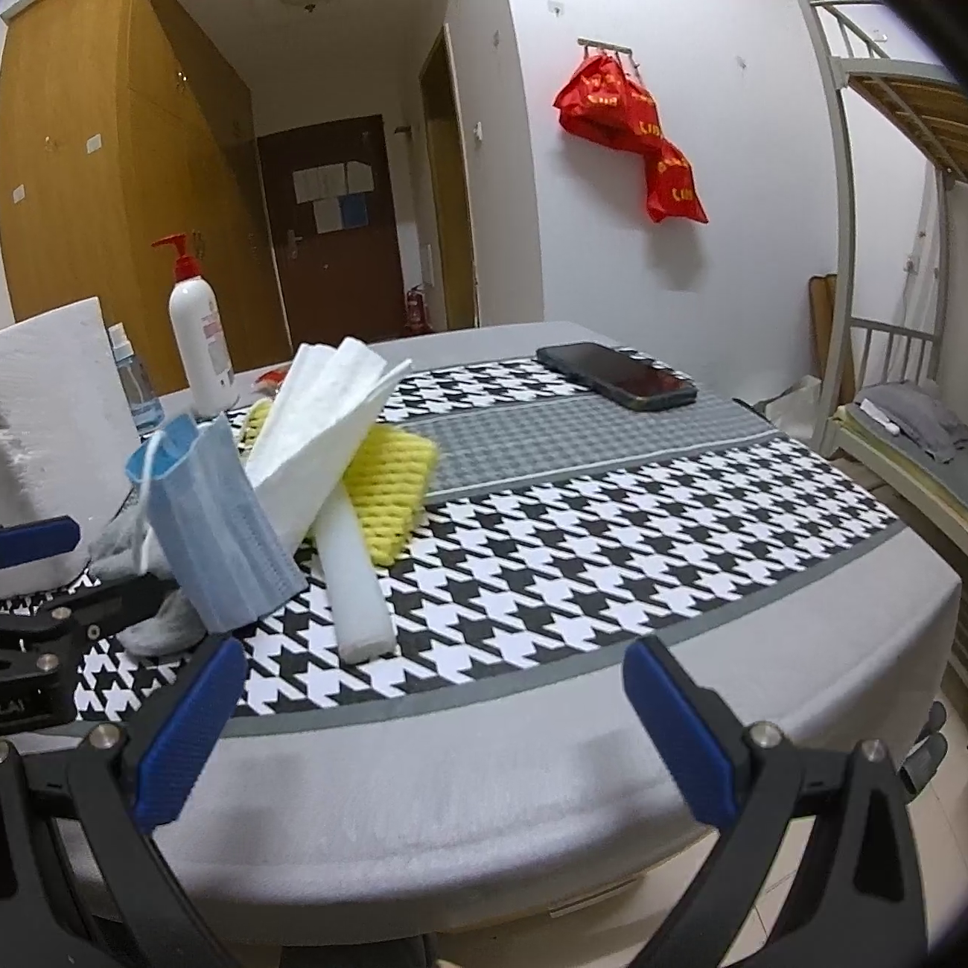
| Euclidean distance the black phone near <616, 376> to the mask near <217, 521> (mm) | 337 |
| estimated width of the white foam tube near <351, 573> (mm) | 22 |
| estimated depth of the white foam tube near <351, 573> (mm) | 189 |
